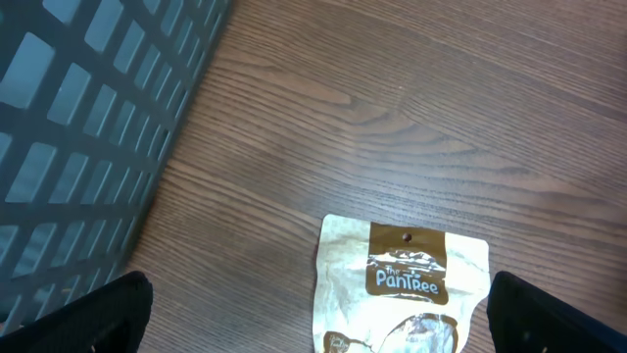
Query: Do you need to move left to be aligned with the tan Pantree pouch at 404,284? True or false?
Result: False
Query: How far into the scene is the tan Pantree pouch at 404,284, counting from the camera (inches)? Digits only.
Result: 10.8
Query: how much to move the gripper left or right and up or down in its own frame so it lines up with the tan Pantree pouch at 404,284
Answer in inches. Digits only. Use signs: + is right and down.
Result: (3.1, 5.2)
